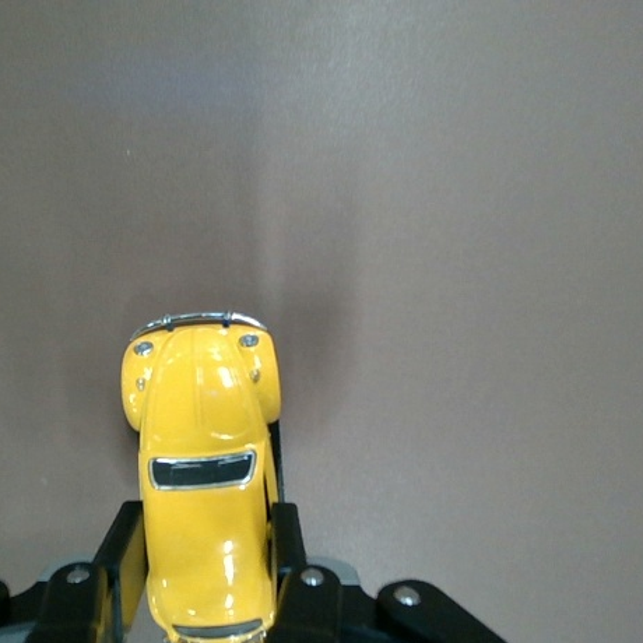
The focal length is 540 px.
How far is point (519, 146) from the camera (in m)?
0.166
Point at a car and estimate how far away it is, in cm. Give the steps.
Pixel: (199, 373)
Edge pixels: (140, 488), (278, 480)
Size in pixels = √((278 - 140)² + (488 - 480)²) = 138 px
True size ≈ 3.8 cm
Depth = focal length · true size / size in pixels = 540 · 3.8 / 138 = 14.9 cm
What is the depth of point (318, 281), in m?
0.171
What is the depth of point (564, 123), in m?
0.165
